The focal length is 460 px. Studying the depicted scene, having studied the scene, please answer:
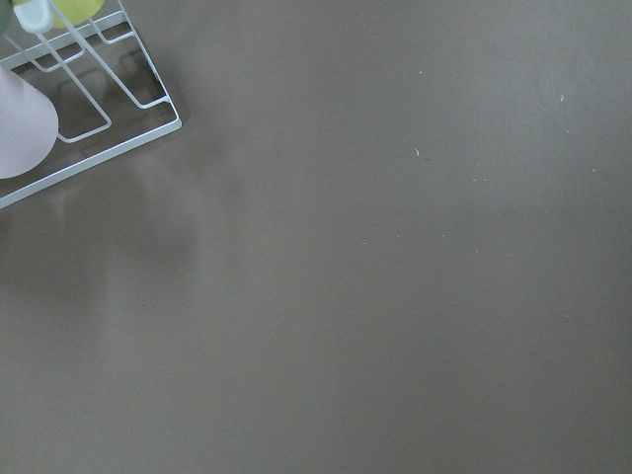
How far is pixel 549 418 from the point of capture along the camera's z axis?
395 mm

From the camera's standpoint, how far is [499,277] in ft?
1.381

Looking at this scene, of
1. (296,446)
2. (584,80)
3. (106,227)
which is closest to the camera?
(296,446)

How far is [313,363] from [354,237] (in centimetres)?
11.8

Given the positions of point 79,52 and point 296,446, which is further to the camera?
point 79,52

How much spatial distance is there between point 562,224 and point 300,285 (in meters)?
0.255

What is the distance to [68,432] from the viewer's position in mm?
373

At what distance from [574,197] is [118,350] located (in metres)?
0.440

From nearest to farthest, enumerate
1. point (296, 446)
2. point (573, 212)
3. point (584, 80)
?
point (296, 446) → point (573, 212) → point (584, 80)

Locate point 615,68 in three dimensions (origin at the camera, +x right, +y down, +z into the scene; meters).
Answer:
(0.313, -0.179, 0.478)

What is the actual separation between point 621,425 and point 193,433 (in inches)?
14.47

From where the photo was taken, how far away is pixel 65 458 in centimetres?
36.8

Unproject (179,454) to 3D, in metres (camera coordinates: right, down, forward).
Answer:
(-0.112, 0.175, 0.373)

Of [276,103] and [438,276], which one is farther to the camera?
[276,103]

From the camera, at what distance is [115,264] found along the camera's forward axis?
1.330 ft

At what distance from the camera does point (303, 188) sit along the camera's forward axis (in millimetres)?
430

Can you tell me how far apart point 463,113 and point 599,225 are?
0.169 metres

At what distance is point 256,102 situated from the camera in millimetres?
447

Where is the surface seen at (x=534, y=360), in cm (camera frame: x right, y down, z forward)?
(19.3, 10.7, 40.5)

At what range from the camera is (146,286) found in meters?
0.402

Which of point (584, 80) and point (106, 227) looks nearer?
point (106, 227)

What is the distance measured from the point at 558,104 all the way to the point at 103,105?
44.9 cm

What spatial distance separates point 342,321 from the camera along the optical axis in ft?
1.326
